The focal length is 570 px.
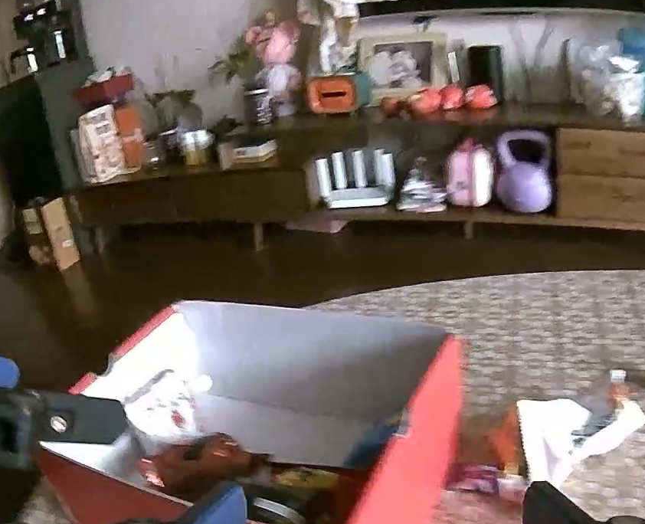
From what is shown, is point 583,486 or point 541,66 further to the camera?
point 541,66

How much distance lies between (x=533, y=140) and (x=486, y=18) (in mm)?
509

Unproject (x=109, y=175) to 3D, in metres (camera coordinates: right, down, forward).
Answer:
(-0.924, -0.399, 2.370)

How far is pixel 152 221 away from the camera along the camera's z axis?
234.0cm

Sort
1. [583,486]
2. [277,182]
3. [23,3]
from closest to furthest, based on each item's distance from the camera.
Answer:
[583,486], [277,182], [23,3]

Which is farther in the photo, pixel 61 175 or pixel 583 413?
pixel 61 175

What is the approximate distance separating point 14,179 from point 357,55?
1727 millimetres

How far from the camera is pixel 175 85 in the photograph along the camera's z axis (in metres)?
2.386

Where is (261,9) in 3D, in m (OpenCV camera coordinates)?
(-0.255, -0.997, 2.099)

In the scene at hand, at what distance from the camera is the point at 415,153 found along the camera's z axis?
6.514 ft

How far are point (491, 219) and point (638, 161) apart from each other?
513mm

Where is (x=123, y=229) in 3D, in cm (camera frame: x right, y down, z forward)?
(-96.3, -18.0, 267.5)

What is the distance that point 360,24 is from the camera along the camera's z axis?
2.006 m

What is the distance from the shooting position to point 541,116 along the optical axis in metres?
1.663

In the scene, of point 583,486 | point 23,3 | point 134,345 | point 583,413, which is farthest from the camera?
point 23,3

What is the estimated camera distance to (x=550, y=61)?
1820 mm

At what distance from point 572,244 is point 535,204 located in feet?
0.830

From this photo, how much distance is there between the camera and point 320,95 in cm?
194.0

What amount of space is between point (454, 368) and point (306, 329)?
0.134 metres

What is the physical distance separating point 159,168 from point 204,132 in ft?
0.811

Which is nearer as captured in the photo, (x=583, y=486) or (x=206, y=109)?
(x=583, y=486)

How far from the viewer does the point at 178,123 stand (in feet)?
7.884

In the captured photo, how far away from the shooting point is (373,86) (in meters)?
2.028
